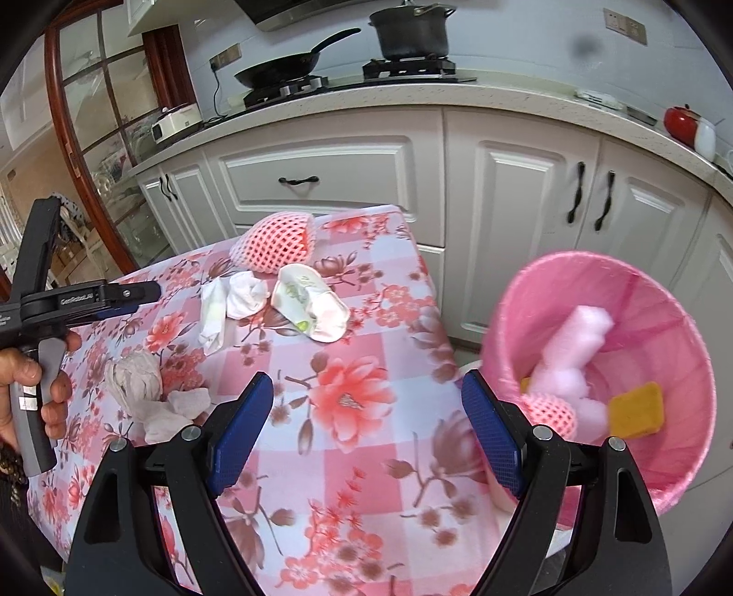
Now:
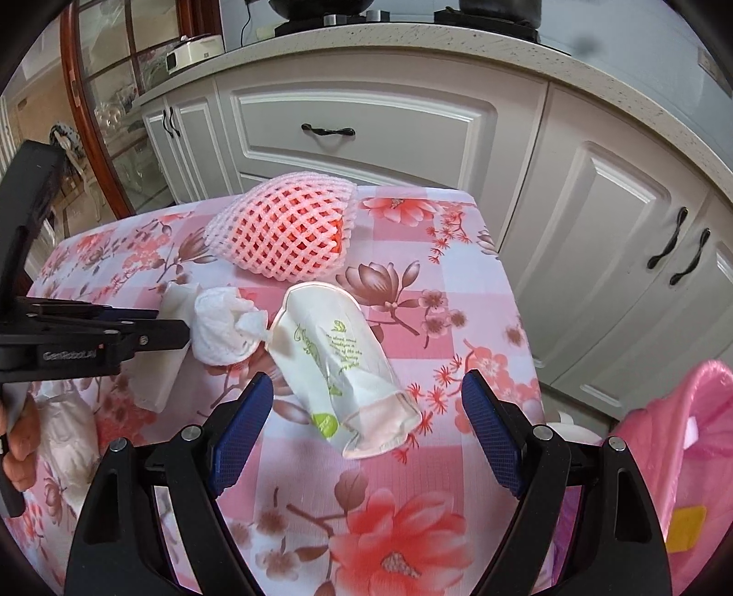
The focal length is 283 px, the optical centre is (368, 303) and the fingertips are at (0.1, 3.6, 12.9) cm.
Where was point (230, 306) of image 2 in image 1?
[248, 280]
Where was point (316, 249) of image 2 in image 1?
[293, 250]
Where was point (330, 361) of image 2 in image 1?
[300, 288]
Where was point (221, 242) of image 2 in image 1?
[240, 256]
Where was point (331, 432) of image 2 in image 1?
[306, 328]
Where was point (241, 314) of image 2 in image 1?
[254, 285]
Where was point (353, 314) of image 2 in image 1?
[315, 276]
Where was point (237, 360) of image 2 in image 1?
[254, 312]
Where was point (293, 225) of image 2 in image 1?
[279, 239]
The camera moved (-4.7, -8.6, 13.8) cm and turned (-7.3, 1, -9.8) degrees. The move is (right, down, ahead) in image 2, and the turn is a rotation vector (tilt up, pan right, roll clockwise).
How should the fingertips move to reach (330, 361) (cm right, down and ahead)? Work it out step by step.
Same point in image 1: (300, 288)
Lens distortion: small
With the camera's turn undone = (300, 288) rotated by (7.3, -1, 9.8) degrees = (300, 239)
Parallax in y = 239 - 361 = -122 px
Pixels from centre = 239 - 303 = -64 px
Depth = (focal length × move down - pixels from centre × move ahead) / parallax = (283 × (-8.6) - (-64) × 13.8) / (-122) = (-2433.8 - (-883.2)) / (-122) = -1550.6 / (-122) = 12.7 cm
Right of the camera = (x - centre x) × depth / focal length = (330 - 368) × 12.7 / 283 = -1.7 cm
Down from the camera = (y - centre y) × depth / focal length = (361 - 303) × 12.7 / 283 = 2.6 cm
Offset = (right, down, depth) - fingertips = (-1.7, 2.6, 12.7) - (0.1, 3.6, 12.9) = (-1.8, -1.0, -0.2) cm
Would the fingertips close on that exact spot? yes
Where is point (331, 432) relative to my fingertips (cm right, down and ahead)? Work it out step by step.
Same point in image 1: (306, 328)
Lens distortion: small
With the camera's turn undone = (306, 328) rotated by (7.3, -1, 9.8) degrees = (301, 281)
Parallax in y = 281 - 432 = -151 px
Pixels from centre = 281 - 303 = -22 px
Depth = (focal length × move down - pixels from centre × move ahead) / parallax = (283 × (-8.6) - (-22) × 13.8) / (-151) = (-2433.8 - (-303.6)) / (-151) = -2130.2 / (-151) = 14.1 cm
Right of the camera ≈ -2.0 cm
Down from the camera ≈ 7.0 cm
Offset = (right, down, depth) - fingertips = (-2.0, 7.0, 14.1) - (0.1, 3.6, 12.9) = (-2.1, 3.4, 1.2) cm
Would the fingertips close on that exact spot? no
